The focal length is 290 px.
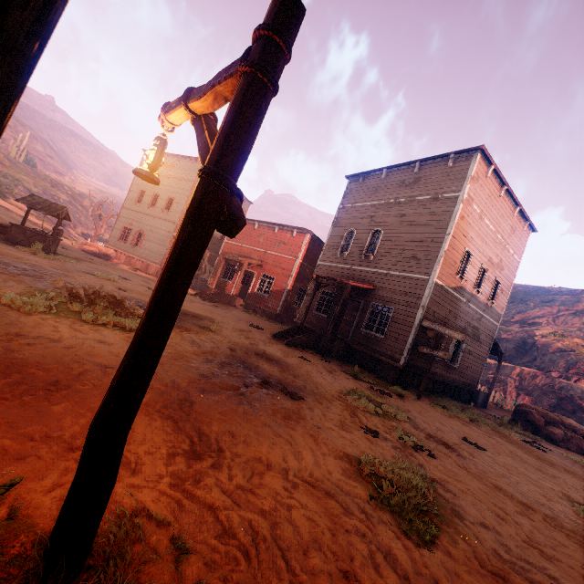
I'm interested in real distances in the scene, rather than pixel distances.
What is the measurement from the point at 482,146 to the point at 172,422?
15459mm

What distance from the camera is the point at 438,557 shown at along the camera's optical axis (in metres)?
2.79

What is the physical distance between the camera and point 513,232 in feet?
53.3

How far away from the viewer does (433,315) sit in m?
13.1

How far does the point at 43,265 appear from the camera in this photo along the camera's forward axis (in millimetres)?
10102

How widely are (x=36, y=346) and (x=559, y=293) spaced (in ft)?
210

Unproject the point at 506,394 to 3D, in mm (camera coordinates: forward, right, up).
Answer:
(23281, 17134, -8185)

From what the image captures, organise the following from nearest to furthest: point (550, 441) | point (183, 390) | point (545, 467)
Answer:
point (183, 390) → point (545, 467) → point (550, 441)

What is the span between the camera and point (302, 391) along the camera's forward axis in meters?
6.77

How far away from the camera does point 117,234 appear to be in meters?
28.3

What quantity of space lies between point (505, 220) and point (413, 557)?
692 inches

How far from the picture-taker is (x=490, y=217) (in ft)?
47.7

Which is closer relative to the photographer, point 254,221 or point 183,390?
point 183,390

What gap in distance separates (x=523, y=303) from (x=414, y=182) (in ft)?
147

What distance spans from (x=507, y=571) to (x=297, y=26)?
5051 millimetres

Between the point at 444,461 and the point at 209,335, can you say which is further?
the point at 209,335

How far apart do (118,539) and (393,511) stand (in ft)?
9.34

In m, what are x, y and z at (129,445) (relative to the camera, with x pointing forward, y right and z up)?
(2.71, -1.51, -1.43)

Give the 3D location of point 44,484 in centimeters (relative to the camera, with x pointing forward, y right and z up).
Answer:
(202, -171, -133)

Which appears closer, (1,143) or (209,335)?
(209,335)

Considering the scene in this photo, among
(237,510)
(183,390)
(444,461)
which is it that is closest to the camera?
(237,510)

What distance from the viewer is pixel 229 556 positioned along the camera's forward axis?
1991mm

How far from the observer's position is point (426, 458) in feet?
17.8
